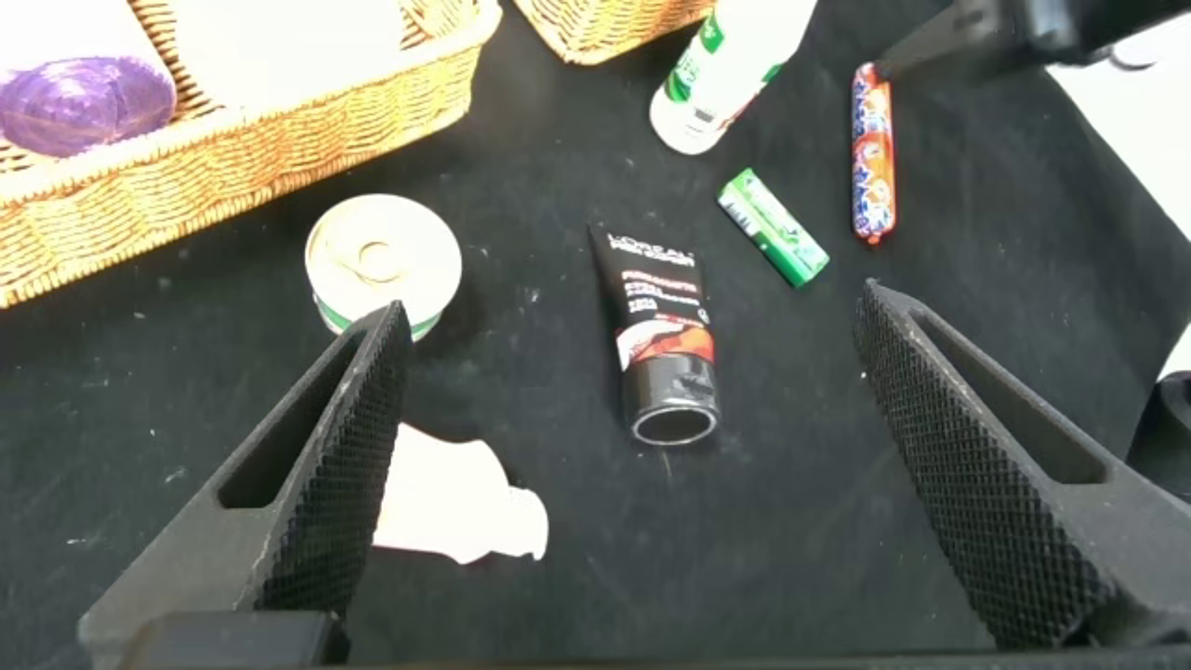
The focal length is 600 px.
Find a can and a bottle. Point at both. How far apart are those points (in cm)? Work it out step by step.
Can: at (382, 248), depth ≈ 26.8 cm
Bottle: at (747, 43), depth ≈ 32.7 cm
Offset in the image plane ≈ 21.6 cm
Depth offset = 32.7 - 26.8 = 5.9 cm
Total distance = √(offset in the image plane² + depth offset²) = √(21.6² + 5.9²) = 22.4 cm
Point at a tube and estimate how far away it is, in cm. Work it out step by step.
Location: (652, 276)
Opposite edges: (643, 242), (682, 443)
Size in pixels = √((682 - 643)² + (443 - 242)²) = 205 px
Actual size ≈ 11.8 cm
Depth = focal length · actual size / size in pixels = 600 · 11.8 / 205 = 34.5 cm
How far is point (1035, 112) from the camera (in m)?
0.597
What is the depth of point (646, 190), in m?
0.382
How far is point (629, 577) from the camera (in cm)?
28.5
